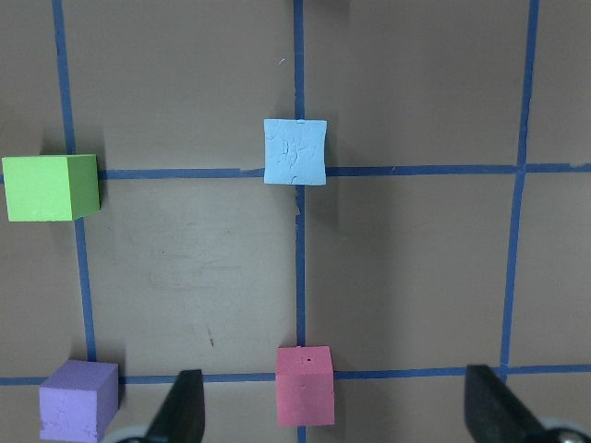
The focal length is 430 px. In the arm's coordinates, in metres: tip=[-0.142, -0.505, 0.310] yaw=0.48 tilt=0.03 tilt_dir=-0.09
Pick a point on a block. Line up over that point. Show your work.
Block: at (48, 188)
Going straight down, the gripper lands at: (303, 237)
Offset right in the picture ≈ -0.236 m
Offset up in the picture ≈ 0.063 m
Picture right, in the arm's axes = (cos(yaw), sin(yaw)) = (cos(0.48), sin(0.48)) = (0.887, 0.462)
Picture up, in the arm's axes = (-sin(yaw), cos(yaw)) = (-0.462, 0.887)
Move = offset right × picture right + offset up × picture up = -0.236 × (0.887, 0.462) + 0.063 × (-0.462, 0.887) = (-0.238, -0.053) m
Target = tip + move = (-0.142, -0.505) + (-0.238, -0.053) = (-0.380, -0.558) m
Distance to move = √((-0.238)² + (-0.053)²) = 0.244 m
Lined up already (within 0.02 m)? 0.244 ≥ 0.02, so no
